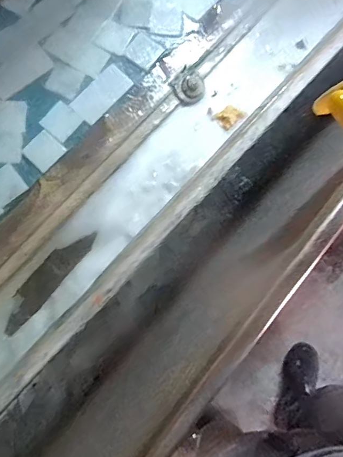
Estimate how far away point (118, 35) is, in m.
0.61
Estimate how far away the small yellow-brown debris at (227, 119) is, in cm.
61.1
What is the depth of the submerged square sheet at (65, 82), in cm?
59.9
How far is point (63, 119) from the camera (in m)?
0.58
